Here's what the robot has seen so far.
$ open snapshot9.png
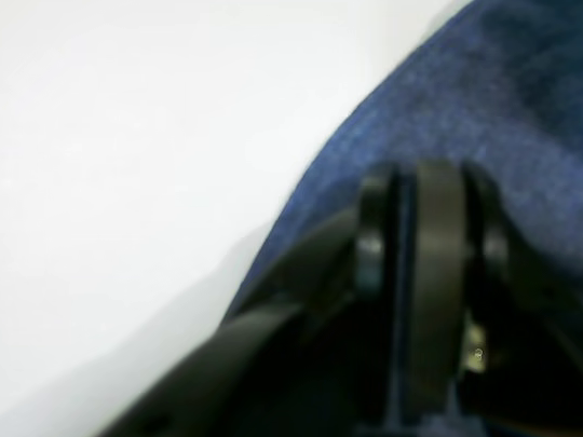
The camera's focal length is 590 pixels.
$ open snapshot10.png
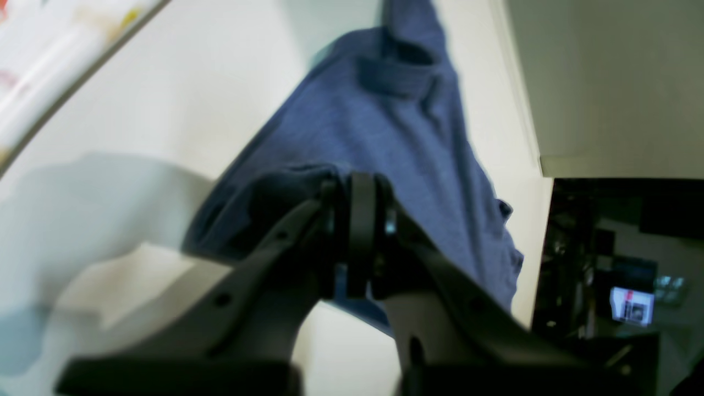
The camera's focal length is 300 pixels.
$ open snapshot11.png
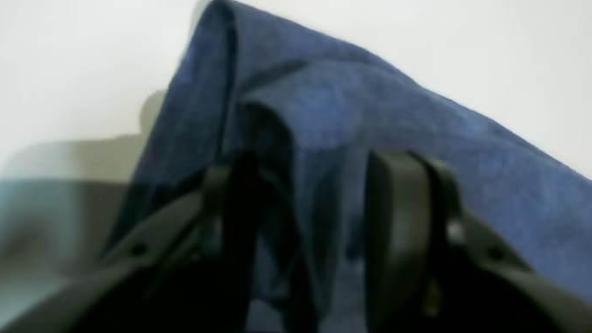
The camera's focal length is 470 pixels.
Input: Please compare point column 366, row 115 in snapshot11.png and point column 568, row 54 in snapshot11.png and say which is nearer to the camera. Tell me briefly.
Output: Going with point column 366, row 115 in snapshot11.png.
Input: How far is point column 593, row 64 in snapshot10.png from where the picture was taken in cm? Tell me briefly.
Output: Point column 593, row 64 in snapshot10.png sits about 50.7 cm away.
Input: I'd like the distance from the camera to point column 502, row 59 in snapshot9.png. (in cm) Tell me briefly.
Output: I'd say 13.4 cm.
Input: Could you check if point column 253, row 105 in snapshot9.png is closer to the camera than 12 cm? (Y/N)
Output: N
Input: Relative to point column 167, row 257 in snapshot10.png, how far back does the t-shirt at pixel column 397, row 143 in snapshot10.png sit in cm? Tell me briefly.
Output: About 12.3 cm.
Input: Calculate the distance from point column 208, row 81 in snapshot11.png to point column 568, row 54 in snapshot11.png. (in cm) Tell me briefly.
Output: My estimate is 17.8 cm.
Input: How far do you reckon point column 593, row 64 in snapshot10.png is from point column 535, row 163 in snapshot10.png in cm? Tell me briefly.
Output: Somewhere around 21.6 cm.
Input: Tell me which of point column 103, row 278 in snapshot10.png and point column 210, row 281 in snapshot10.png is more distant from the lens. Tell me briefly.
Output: That would be point column 210, row 281 in snapshot10.png.
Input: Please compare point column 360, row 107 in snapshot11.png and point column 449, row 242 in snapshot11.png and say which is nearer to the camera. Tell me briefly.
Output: It looks like point column 449, row 242 in snapshot11.png is nearer.
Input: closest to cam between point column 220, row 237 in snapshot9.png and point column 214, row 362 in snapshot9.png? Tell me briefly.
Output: Should be point column 214, row 362 in snapshot9.png.
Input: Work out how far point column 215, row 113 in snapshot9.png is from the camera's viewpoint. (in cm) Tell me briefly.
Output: Roughly 16.1 cm from the viewpoint.
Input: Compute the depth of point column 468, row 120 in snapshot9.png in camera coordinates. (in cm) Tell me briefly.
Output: About 13.6 cm.
